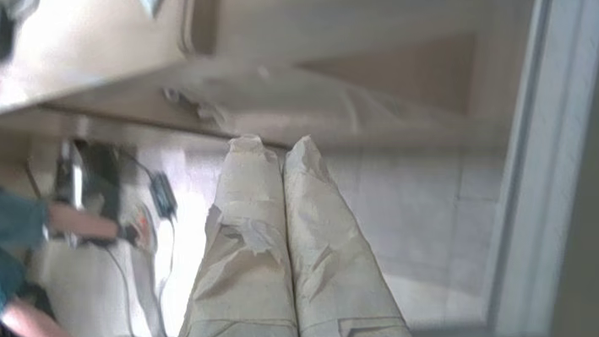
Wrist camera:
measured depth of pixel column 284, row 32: 52 cm
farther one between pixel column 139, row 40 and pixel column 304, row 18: pixel column 139, row 40
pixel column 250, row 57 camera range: 57 cm
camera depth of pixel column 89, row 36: 96 cm
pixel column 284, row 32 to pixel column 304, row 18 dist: 3 cm
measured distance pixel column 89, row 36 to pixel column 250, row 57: 53 cm
